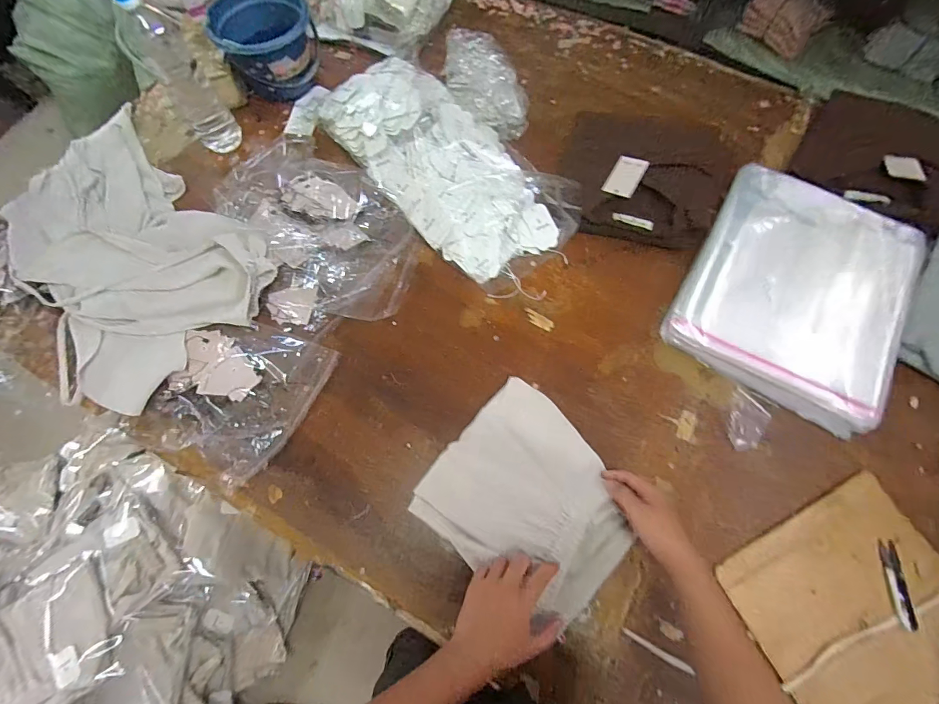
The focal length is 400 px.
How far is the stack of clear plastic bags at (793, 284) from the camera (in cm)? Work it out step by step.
Endpoints: (694, 259), (897, 361)
Physical size ≈ 37.1 cm
Apparent size = √((897 - 694)² + (361 - 259)²) = 227 px
Depth = focal length · physical size / apparent size = 400 · 37.1 / 227 = 65.4 cm
